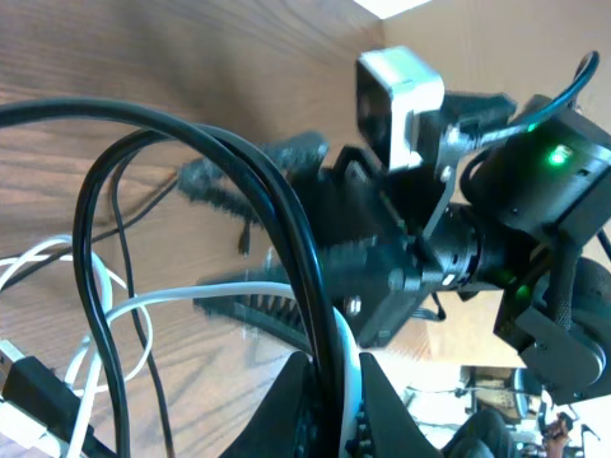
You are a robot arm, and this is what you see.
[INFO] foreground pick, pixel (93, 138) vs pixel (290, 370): pixel (290, 370)
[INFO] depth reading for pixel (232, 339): 485 millimetres
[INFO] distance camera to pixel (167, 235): 427 millimetres
